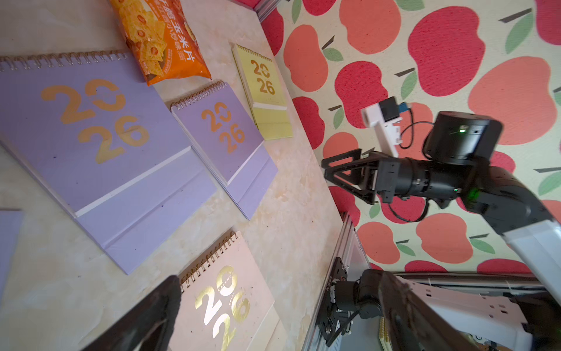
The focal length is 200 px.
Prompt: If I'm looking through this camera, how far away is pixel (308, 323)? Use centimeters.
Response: 41.8cm

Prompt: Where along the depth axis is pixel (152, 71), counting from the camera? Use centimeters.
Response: 26.4cm

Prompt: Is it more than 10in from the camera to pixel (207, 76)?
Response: yes

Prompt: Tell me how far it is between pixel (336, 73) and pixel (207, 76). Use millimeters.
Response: 423mm

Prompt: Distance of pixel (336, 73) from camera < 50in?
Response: yes

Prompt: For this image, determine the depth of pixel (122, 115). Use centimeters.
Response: 24.5cm

